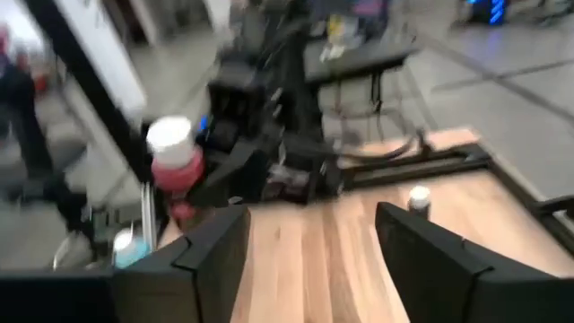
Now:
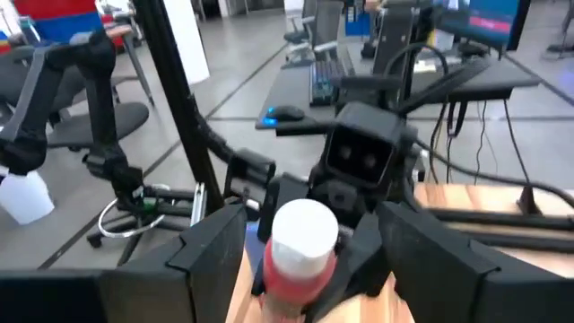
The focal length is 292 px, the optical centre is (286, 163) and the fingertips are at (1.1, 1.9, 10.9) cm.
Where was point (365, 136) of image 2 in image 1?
[229, 87]
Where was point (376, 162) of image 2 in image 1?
[245, 108]
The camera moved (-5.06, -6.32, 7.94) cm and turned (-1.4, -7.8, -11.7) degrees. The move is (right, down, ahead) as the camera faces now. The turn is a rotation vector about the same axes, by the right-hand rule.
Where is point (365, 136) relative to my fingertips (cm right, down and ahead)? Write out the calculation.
In image 1: (229, 87)
Lens distortion: small
Without the rotation = (229, 87) rotated by (1.4, 7.8, 11.7) degrees = (286, 75)
Shift in x = 286 - 365 = -79 px
Pixels from centre = 286 - 286 = 0 px
Depth = (focal length * move right - pixels from centre * move ahead) / shift = (292 * (-5.06) - 0 * 7.94) / (-79) = (-1477.52 - 0) / (-79) = -1477.52 / (-79) = 18.7 cm
Right of the camera = (x - centre x) * depth / focal length = (365 - 286) * 18.7 / 292 = 5.1 cm
Down from the camera = (y - centre y) * depth / focal length = (136 - 163) * 18.7 / 292 = -1.7 cm
From the fingertips = (right, down, depth) - fingertips = (5.1, -1.7, 18.7) - (1.1, 1.9, 10.9) = (4.0, -3.6, 7.8) cm
Between the fingers? no
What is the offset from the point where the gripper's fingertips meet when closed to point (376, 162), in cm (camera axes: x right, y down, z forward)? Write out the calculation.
In image 1: (245, 108)
Lens distortion: small
Without the rotation = (245, 108) rotated by (1.4, 7.8, 11.7) degrees = (297, 98)
Shift in x = 297 - 376 = -79 px
Pixels from centre = 297 - 286 = 11 px
Depth = (focal length * move right - pixels from centre * move ahead) / shift = (292 * (-5.06) - 11 * 7.94) / (-79) = (-1477.52 - 87.34) / (-79) = -1564.86 / (-79) = 19.8 cm
Right of the camera = (x - centre x) * depth / focal length = (376 - 286) * 19.8 / 292 = 6.1 cm
Down from the camera = (y - centre y) * depth / focal length = (162 - 163) * 19.8 / 292 = -0.1 cm
From the fingertips = (right, down, depth) - fingertips = (6.1, -0.1, 19.8) - (1.1, 1.9, 10.9) = (5.0, -2.0, 8.9) cm
Between the fingers? no
